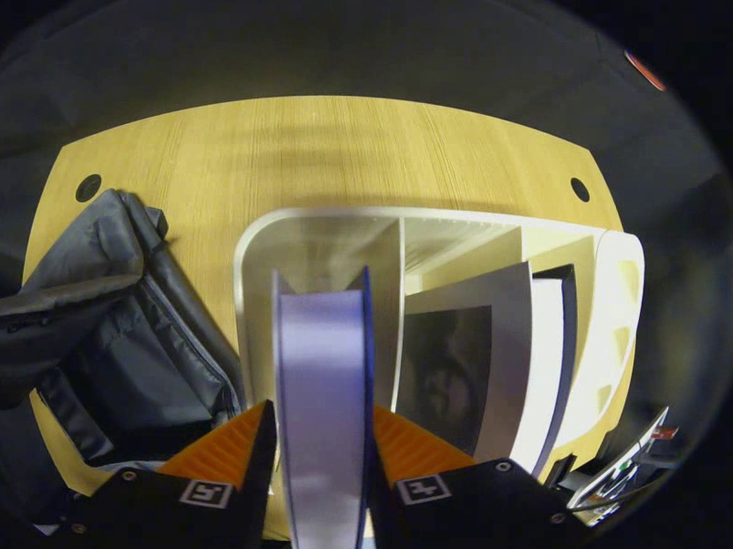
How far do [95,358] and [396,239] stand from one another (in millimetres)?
385

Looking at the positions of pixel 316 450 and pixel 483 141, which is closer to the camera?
pixel 316 450

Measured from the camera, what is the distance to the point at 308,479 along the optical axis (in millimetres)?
95

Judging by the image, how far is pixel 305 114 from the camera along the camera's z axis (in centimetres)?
38.0

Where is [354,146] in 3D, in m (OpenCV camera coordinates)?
(-0.008, -0.204, 0.375)

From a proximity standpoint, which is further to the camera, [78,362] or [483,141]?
[483,141]

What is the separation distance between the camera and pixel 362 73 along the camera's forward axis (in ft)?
1.031

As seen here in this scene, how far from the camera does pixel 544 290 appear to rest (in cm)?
11.6

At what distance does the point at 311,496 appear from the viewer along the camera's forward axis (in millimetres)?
92

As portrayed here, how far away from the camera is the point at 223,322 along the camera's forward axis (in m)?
0.307

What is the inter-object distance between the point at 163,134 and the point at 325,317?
1.512ft

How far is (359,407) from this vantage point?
0.109 m

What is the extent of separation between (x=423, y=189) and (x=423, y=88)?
19.1cm

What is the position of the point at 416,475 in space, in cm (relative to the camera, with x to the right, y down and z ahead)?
(2.2, 7.6, 7.6)

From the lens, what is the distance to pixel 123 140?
1.027 feet

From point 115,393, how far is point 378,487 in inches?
14.23

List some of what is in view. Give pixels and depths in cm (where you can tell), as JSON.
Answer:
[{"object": "white bookshelf", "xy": [618, 319]}, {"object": "wooden table", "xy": [304, 146], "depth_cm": 36.7}, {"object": "book", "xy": [321, 410], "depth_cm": 10.7}]

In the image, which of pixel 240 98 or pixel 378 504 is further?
pixel 240 98
